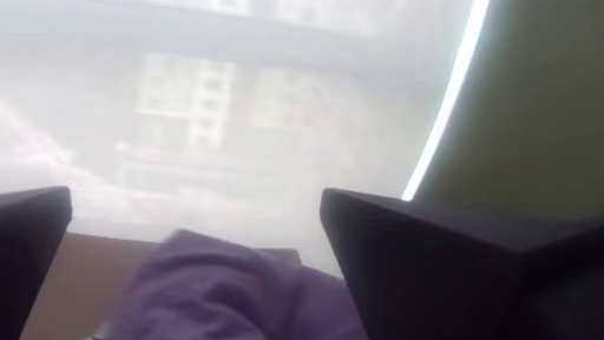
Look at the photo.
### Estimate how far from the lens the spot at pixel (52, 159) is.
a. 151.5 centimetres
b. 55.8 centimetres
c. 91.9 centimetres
b

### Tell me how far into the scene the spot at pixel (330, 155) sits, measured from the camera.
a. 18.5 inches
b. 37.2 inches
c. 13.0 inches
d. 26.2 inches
d

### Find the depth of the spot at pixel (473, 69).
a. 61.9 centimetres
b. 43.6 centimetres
a

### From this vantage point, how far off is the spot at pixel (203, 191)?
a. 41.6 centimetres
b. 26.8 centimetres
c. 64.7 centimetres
c

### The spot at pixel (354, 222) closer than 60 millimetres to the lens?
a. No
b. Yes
a

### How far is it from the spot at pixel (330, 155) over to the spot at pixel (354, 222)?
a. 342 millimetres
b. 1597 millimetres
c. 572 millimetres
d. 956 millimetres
c

